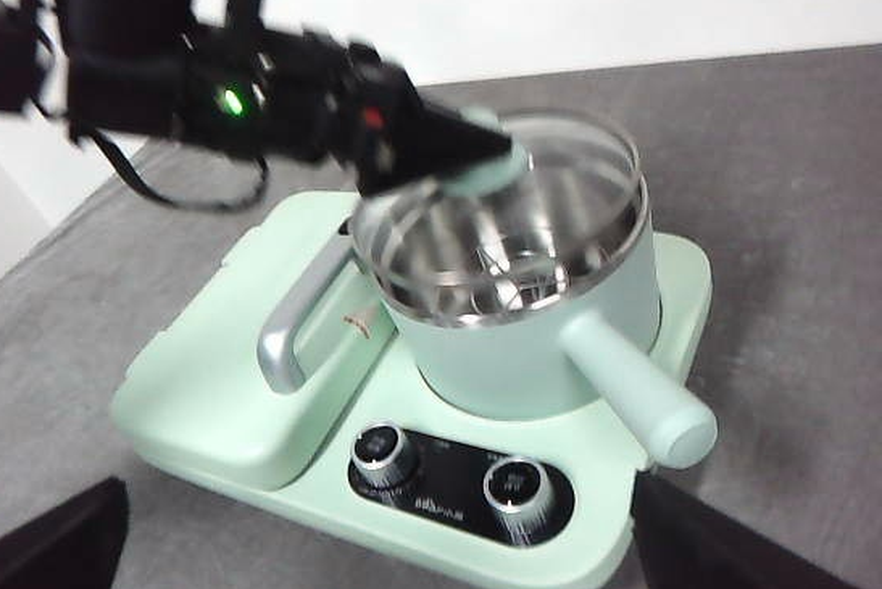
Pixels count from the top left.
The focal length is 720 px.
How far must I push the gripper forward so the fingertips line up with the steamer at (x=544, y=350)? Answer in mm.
approx. 232 mm

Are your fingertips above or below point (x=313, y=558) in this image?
above

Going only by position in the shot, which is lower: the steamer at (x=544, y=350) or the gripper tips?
the gripper tips

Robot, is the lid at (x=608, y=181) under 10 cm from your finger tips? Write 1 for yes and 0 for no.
0

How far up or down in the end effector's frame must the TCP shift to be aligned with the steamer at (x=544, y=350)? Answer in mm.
down: 73 mm

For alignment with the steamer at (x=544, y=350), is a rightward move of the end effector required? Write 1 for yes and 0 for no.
1

